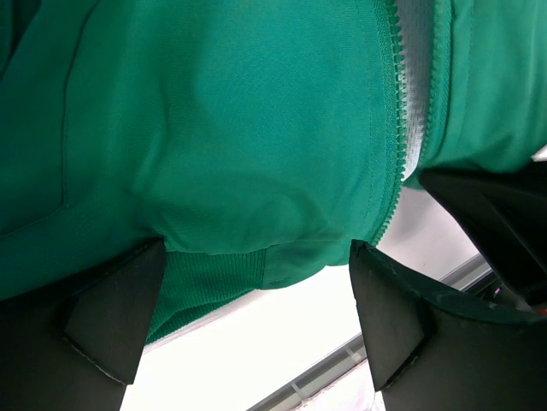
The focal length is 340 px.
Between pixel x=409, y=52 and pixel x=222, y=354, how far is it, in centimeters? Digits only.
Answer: 19.5
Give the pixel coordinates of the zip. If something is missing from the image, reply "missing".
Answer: x=395, y=128
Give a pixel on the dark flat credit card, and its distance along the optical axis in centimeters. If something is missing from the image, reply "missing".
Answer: missing
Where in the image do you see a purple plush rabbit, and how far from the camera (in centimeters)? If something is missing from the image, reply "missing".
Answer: missing
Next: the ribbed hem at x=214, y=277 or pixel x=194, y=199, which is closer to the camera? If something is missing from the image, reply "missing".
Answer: pixel x=194, y=199
